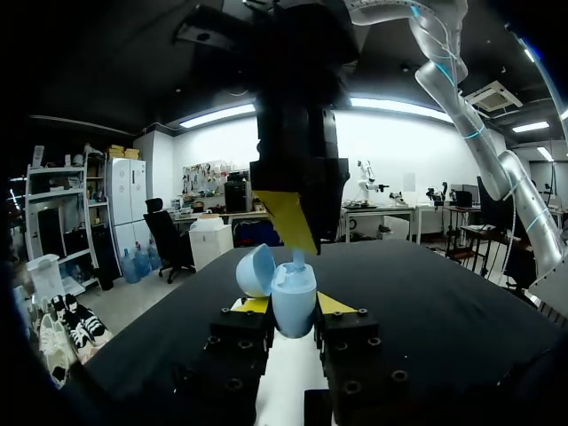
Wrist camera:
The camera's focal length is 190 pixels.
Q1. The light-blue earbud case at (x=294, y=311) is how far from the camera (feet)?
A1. 0.3 feet

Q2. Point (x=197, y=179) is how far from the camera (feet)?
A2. 10.3 feet

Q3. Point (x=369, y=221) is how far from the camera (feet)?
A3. 9.9 feet

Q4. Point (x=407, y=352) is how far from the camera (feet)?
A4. 0.5 feet

